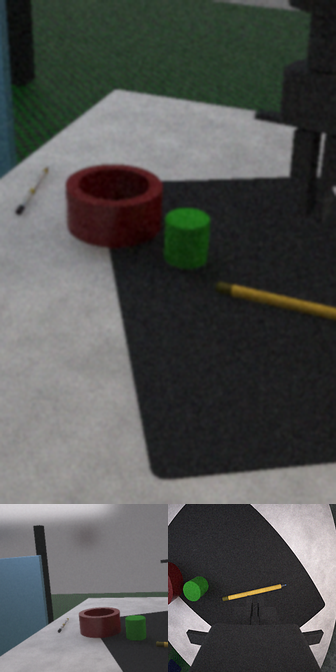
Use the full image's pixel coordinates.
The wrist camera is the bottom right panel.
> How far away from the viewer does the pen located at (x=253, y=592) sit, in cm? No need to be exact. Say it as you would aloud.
twenty-four centimetres
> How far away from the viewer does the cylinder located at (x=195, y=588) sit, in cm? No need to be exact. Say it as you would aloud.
nineteen centimetres
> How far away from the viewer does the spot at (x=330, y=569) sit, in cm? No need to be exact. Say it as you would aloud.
twenty-three centimetres
